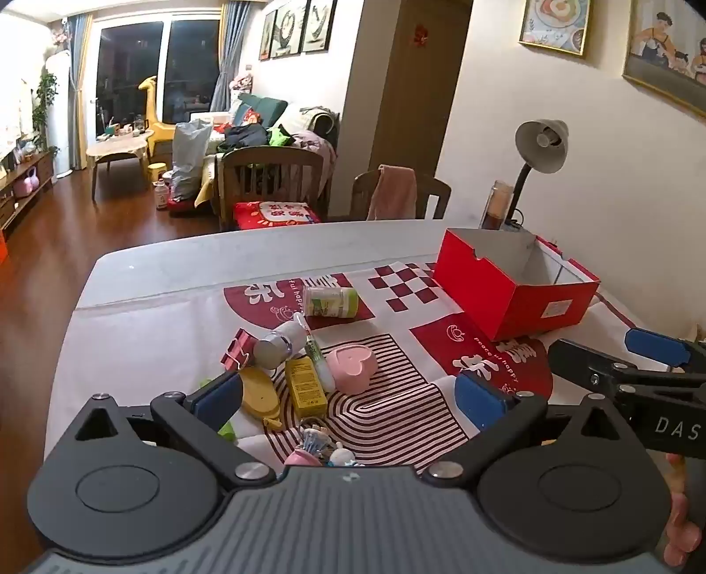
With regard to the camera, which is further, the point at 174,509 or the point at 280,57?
the point at 280,57

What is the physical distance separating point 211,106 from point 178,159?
2331mm

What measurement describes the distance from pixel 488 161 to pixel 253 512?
1354 mm

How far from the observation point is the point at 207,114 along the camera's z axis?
3.650m

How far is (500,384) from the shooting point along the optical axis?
41.7cm

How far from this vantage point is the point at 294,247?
0.646 m

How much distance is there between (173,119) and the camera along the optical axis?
3554mm

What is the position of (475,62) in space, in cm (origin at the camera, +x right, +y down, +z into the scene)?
(51.9, -96.0, 104.1)

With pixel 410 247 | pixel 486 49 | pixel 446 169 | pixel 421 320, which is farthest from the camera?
pixel 446 169

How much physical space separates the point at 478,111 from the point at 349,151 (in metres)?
1.217

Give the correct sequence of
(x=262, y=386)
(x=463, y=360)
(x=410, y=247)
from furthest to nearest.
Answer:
(x=410, y=247) > (x=463, y=360) > (x=262, y=386)

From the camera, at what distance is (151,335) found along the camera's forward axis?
1.287ft

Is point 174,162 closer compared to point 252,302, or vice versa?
point 252,302

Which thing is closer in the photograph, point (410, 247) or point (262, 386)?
point (262, 386)

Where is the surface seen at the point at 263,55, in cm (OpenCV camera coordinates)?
(-102.3, -285.1, 308.3)

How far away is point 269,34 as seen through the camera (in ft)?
9.299

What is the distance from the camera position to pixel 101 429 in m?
0.072

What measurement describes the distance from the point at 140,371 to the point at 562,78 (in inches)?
52.81

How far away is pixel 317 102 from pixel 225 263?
2.192 meters

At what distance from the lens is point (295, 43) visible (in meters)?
2.366

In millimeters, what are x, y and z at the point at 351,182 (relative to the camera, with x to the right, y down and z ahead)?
(11, -828, 2334)

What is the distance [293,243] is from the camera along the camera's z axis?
659mm

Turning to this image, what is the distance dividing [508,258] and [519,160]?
23.43 inches
